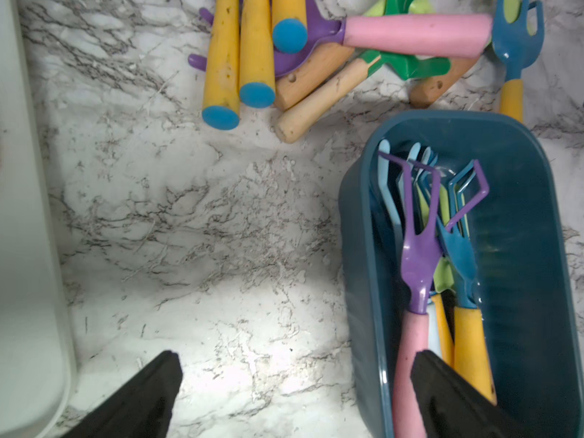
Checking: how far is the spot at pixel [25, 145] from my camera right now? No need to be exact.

6 inches.

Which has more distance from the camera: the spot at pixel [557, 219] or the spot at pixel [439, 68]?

The spot at pixel [439, 68].

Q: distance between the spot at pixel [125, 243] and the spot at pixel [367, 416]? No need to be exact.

8 inches.

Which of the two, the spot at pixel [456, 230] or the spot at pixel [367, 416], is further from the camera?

The spot at pixel [456, 230].

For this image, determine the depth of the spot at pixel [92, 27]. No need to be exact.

7 inches.

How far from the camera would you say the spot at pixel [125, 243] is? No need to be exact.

7 inches.

